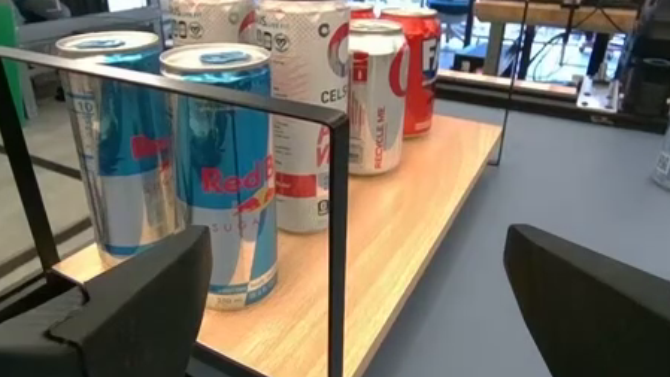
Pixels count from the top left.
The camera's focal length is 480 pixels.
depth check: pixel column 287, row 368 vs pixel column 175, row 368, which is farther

pixel column 287, row 368

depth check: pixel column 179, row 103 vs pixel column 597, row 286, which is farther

pixel column 179, row 103

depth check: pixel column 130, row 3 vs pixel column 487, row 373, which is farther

pixel column 130, row 3

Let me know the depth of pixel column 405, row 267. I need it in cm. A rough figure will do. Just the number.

31

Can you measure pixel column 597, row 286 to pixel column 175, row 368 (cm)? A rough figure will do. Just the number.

7

